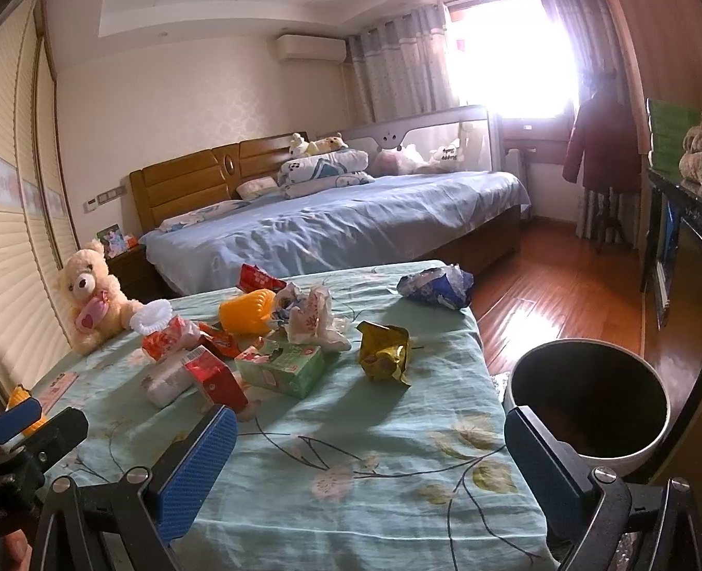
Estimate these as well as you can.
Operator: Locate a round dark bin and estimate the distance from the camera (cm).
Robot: (588,406), 32.1 centimetres
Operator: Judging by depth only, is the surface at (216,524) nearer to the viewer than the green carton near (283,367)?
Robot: yes
